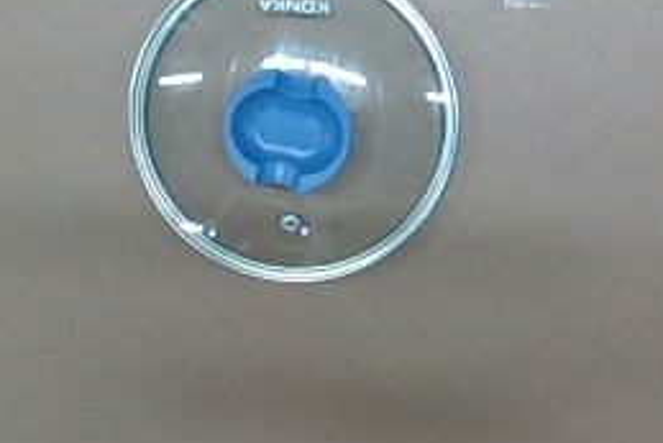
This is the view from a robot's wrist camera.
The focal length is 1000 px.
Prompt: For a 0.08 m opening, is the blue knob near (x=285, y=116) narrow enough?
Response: Yes

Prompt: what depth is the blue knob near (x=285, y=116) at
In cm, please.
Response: 47.5

